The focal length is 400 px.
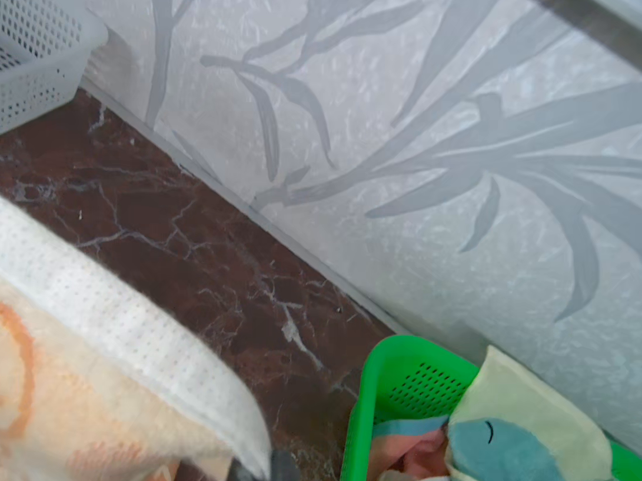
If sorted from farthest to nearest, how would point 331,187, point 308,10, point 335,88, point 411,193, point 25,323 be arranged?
point 331,187 > point 411,193 > point 335,88 > point 308,10 > point 25,323

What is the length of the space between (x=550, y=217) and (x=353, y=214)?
20.7 centimetres

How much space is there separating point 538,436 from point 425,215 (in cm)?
24.3

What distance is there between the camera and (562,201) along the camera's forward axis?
43.3 cm

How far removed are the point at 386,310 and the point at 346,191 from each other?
0.602 ft

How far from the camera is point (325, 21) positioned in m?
0.42

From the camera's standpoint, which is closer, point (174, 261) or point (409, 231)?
point (174, 261)

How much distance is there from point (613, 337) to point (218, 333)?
43.3 centimetres

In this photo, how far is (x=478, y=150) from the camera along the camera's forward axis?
434mm

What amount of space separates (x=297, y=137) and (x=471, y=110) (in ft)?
0.64

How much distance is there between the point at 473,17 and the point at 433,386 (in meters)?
0.34

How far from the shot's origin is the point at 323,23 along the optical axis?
418 mm

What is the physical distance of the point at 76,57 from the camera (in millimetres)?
445

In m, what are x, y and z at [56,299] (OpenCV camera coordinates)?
(-0.063, 0.013, 0.087)

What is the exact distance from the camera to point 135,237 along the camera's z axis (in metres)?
0.45

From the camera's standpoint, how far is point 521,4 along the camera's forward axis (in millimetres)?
356

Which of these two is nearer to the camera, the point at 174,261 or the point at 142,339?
the point at 142,339

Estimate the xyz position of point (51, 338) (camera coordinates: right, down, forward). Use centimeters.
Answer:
(-6.8, 2.3, 9.1)

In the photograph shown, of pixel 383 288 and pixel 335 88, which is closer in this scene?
pixel 335 88

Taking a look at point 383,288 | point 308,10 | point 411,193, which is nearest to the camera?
point 308,10

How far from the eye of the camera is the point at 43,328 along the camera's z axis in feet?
0.29

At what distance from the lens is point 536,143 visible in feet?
1.35

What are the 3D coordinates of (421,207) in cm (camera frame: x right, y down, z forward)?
(11.2, -3.6, 49.2)
